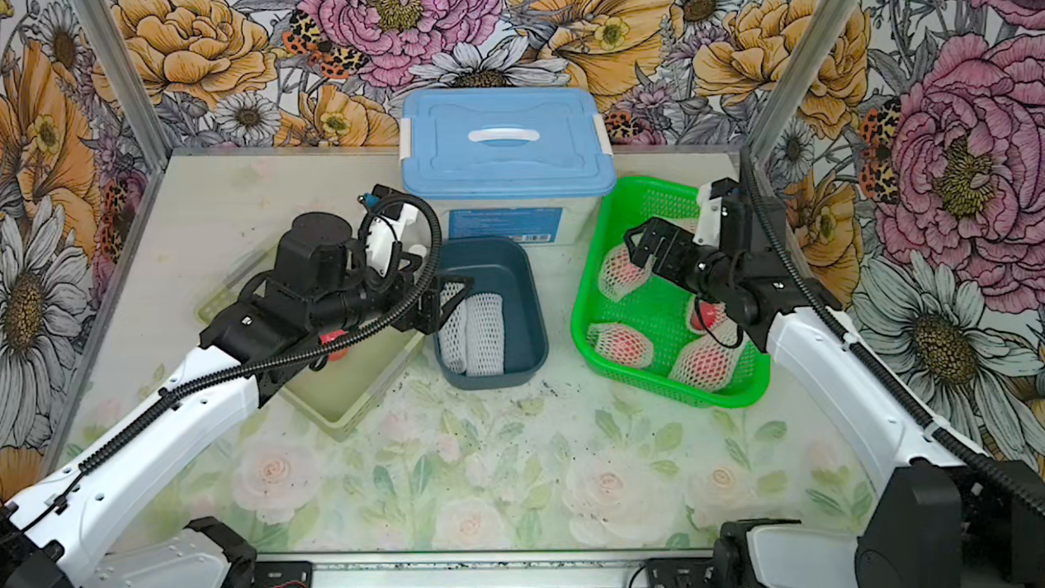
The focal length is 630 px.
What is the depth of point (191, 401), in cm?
49.4
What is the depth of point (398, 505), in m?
0.82
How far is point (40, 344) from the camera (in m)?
0.90
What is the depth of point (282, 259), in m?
0.57
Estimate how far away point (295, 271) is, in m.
0.57
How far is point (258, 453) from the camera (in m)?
0.87
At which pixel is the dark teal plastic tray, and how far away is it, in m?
(502, 267), 1.046 m
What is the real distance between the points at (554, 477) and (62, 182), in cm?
83.7
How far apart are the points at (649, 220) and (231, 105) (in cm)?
80.4
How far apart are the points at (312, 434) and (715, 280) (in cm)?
57.2
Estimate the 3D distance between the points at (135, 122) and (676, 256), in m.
0.99
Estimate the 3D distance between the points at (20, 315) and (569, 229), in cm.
82.6
